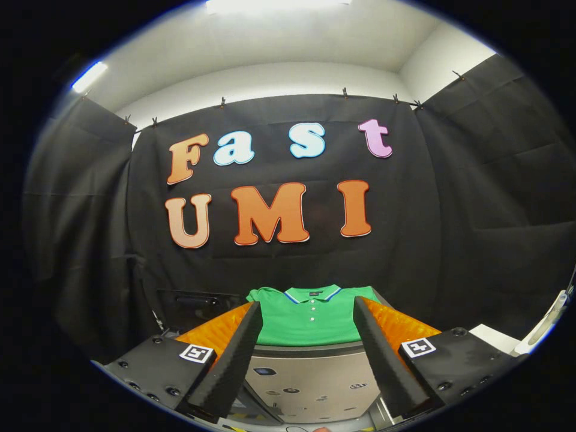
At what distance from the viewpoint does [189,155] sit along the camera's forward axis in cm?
103.1

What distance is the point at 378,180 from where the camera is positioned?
0.978 metres

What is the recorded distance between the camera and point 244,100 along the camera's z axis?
108.0 cm

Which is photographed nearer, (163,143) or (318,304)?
(318,304)

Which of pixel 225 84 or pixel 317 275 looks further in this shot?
pixel 225 84

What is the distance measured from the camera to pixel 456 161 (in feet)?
2.523

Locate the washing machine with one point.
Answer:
[312, 375]

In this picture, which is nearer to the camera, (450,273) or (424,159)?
(450,273)

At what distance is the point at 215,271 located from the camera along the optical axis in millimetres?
976

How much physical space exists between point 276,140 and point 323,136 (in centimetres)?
27.2

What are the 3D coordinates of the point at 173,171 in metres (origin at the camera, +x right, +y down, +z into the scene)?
(-0.720, -0.318, 1.021)

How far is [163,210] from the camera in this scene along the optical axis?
3.304 feet

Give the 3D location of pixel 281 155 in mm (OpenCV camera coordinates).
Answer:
(-43, -385, 1019)

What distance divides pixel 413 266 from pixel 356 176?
0.694 meters

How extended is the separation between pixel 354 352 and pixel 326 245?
72.6 cm

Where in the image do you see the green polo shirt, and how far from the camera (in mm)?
[309, 321], 375 mm

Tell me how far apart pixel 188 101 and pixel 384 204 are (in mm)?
1709

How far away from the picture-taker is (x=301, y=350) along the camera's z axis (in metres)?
0.271

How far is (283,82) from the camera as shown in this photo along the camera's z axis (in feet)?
3.749
